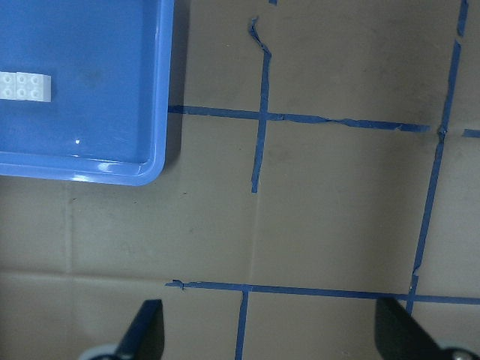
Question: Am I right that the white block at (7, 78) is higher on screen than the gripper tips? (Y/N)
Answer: Y.

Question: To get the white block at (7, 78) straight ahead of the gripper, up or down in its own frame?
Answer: Move up.

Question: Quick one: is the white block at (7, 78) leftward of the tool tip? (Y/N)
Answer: Y

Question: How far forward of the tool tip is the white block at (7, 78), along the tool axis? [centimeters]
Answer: Around 27.0 cm to go.

